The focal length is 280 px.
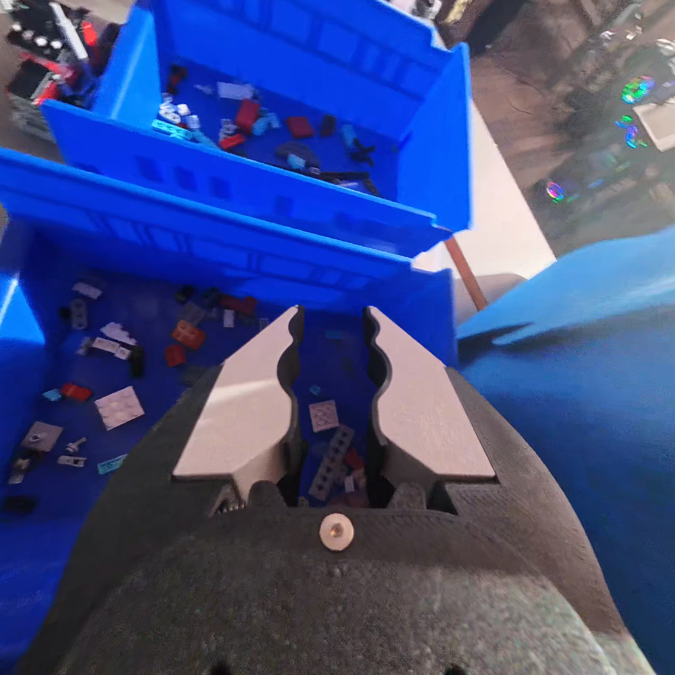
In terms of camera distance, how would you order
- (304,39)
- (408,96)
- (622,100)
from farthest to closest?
(622,100) > (408,96) > (304,39)

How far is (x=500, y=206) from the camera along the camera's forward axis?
400 mm

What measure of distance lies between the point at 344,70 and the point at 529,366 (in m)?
0.344

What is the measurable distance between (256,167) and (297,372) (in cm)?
14.5

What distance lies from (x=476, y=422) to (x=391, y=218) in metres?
0.184

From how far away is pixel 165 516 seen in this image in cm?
5.6

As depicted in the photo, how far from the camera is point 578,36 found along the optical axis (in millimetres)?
2351

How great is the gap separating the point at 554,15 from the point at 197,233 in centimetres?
389.8

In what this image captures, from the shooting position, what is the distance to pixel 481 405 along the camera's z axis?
3.23 inches

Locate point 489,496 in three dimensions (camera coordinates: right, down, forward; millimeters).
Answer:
(32, 34, 60)

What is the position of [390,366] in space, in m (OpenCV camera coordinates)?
(0.018, 0.010, 0.096)

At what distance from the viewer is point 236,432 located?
7.2 centimetres

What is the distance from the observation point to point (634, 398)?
4.22 inches

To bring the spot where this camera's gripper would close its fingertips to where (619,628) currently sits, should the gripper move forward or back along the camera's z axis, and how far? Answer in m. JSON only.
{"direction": "back", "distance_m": 0.109}

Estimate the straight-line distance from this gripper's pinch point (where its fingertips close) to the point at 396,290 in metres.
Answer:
0.105

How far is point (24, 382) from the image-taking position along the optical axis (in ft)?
0.621

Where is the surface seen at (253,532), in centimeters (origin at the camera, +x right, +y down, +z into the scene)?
(-1.5, 3.4, 5.0)

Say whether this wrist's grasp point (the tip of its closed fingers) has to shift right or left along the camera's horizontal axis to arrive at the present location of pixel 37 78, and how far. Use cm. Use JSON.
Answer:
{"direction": "left", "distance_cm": 22.4}

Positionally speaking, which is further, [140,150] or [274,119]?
[274,119]

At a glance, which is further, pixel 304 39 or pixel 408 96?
pixel 408 96

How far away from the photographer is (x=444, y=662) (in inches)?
1.50

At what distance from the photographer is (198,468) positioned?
6.4cm

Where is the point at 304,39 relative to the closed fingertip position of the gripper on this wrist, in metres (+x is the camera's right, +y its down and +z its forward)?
(-0.031, -0.277, 0.124)

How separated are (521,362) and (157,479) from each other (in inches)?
7.07

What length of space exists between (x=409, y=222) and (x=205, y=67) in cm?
28.8

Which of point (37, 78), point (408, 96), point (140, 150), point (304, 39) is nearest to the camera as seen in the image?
point (140, 150)

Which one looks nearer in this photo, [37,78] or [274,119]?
[37,78]
